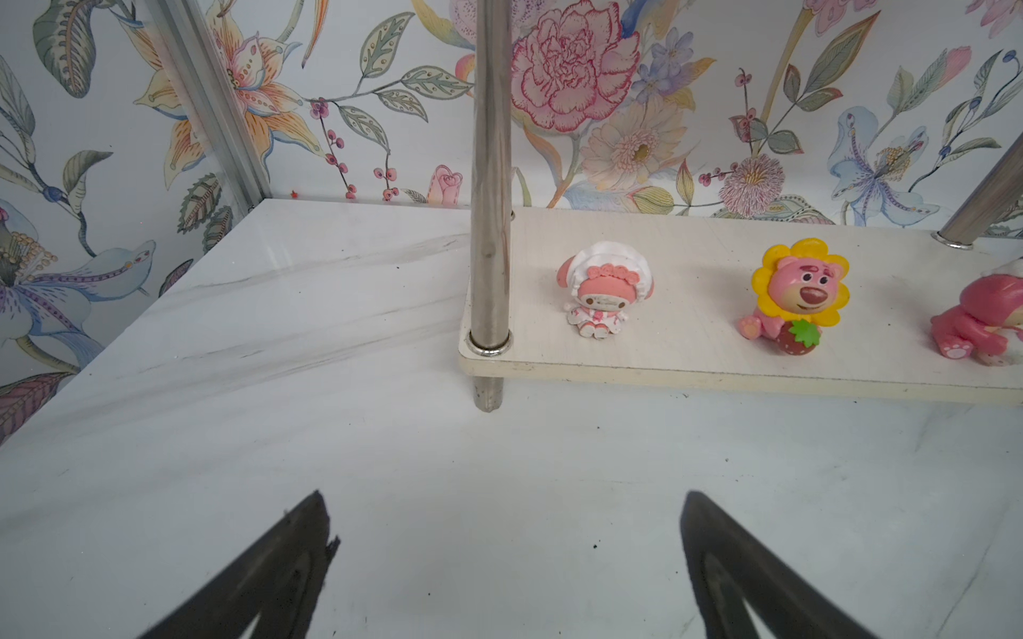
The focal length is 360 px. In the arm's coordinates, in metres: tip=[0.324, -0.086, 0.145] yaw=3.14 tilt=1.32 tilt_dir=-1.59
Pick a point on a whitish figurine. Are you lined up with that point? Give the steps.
Whitish figurine: at (609, 278)
Spot straight below the gripper: (491, 629)
Error right in the picture: about 0.062 m
Error up in the picture: about 0.133 m
Picture right, in the arm's axes = (cos(yaw), sin(yaw)) = (cos(3.14), sin(3.14)) = (-1.000, 0.002)
Picture up, in the arm's axes = (-sin(yaw), cos(yaw)) = (-0.002, -1.000)
Move = error right * picture right + error up * picture up = 0.062 * (-1.000, 0.002) + 0.133 * (-0.002, -1.000) = (-0.062, -0.133) m
Goal = tip + move = (0.324, -0.086) + (-0.062, -0.133) = (0.262, -0.219) m
Length of the move = sqrt((-0.062)^2 + (-0.133)^2) = 0.147 m
Lined up (within 0.02 m)? 0.147 >= 0.02, so no
